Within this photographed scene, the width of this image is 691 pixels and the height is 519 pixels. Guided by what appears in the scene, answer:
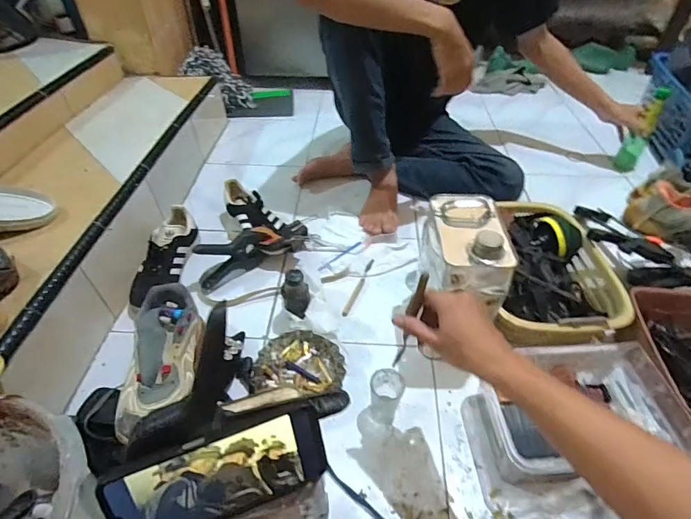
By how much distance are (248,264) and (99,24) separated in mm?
943

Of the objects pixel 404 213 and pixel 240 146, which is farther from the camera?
pixel 240 146

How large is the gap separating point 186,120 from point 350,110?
0.454m

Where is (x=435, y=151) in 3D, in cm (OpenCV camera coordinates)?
(23.1, -27.8, 104.8)

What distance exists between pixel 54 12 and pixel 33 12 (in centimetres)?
6.3

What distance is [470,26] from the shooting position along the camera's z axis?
1.023m

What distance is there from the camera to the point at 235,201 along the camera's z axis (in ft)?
3.040

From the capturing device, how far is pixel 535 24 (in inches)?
40.02

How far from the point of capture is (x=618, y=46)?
167.3cm

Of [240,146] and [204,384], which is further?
[240,146]

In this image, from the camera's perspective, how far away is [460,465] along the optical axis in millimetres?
590

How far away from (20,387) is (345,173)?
805mm

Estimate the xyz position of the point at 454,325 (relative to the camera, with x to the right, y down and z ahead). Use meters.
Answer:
(0.117, 0.071, 0.439)

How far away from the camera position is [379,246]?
2.969 feet

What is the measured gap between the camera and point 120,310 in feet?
2.558

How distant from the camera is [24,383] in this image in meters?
0.567

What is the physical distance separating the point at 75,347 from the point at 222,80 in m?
1.020

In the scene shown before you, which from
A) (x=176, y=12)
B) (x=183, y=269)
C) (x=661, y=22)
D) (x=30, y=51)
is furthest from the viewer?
(x=661, y=22)

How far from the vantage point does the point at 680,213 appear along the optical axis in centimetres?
87.8

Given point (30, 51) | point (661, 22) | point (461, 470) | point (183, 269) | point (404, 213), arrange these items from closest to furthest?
point (461, 470), point (183, 269), point (404, 213), point (30, 51), point (661, 22)

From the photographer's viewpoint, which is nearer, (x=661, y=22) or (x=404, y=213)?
(x=404, y=213)

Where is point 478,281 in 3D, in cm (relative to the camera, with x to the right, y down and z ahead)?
(19.2, 3.2, 59.0)

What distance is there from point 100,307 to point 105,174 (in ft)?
1.012
